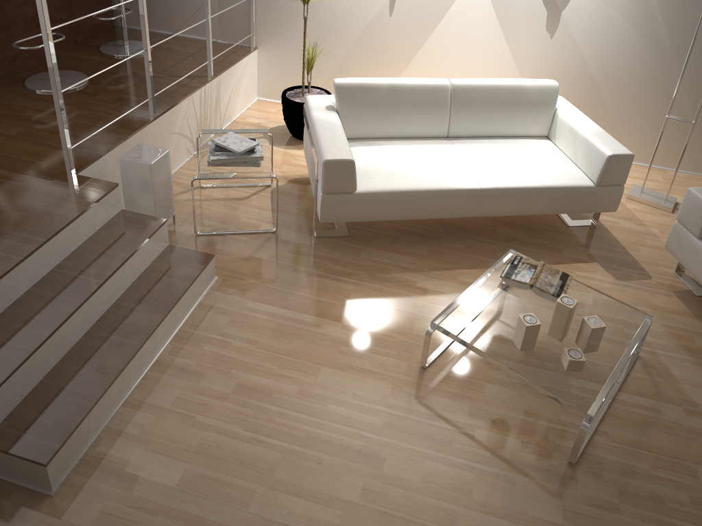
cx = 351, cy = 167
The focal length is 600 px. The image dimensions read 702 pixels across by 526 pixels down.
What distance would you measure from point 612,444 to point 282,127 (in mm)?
3138

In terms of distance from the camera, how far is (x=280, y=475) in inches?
84.3

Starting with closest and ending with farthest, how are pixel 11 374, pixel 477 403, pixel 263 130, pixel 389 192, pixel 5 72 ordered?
pixel 11 374 < pixel 477 403 < pixel 389 192 < pixel 263 130 < pixel 5 72

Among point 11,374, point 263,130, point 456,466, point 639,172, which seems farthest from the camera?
point 639,172

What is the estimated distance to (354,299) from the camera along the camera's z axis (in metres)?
2.99

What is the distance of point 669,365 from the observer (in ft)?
9.00

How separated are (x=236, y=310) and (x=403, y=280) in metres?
0.87

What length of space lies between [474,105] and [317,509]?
2478 millimetres

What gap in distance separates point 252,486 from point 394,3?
3.42 metres

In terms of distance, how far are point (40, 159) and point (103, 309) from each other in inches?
39.3

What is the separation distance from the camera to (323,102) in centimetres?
370

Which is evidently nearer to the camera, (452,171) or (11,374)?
(11,374)

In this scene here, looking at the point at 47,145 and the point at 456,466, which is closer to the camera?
the point at 456,466

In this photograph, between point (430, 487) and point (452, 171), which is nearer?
point (430, 487)

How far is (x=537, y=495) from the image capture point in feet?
7.03

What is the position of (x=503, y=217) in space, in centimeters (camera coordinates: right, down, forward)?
(96, 32, 376)

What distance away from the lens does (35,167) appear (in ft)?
9.91

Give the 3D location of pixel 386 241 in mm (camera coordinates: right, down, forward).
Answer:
(203, 427, 3445)

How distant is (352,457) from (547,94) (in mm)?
2554

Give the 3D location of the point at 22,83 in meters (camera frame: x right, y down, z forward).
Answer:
(-2.16, -0.55, 3.95)

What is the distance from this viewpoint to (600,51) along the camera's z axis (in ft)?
14.0

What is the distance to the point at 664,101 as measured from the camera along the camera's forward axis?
430 centimetres

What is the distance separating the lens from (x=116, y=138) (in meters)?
3.36
